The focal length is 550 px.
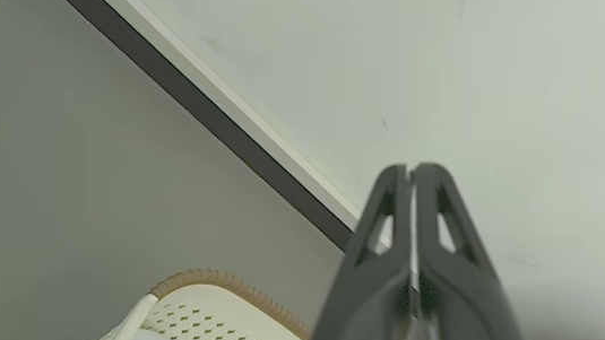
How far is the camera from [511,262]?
29.81 inches

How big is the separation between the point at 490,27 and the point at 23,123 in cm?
48.3

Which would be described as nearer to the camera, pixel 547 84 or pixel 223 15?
pixel 547 84

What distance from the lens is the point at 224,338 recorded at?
0.523 meters

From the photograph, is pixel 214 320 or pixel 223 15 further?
pixel 223 15

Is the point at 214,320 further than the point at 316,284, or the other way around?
the point at 316,284

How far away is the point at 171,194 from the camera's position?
0.670 m

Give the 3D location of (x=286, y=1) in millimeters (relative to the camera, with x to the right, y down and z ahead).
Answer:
(-17, -187, 612)

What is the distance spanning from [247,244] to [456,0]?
1.273 ft

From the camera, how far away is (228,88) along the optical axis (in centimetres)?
70.7

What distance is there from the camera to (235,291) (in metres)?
0.479

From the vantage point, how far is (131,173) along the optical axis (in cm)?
64.8

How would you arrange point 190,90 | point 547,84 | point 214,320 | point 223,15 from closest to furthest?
point 214,320 → point 547,84 → point 223,15 → point 190,90

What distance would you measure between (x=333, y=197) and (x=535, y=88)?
30.9 cm

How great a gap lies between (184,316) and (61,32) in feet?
1.207

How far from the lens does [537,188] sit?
666 millimetres

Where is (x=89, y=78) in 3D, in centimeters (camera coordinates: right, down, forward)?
(-23.7, -10.5, 66.5)

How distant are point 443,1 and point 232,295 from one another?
356 mm

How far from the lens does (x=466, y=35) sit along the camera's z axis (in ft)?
1.872

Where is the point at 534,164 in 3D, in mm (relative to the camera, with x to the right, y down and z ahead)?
(285, -6, 645)

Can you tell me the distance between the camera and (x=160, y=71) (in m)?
0.716

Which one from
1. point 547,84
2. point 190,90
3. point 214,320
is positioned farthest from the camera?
point 190,90

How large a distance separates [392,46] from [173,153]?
0.294 metres
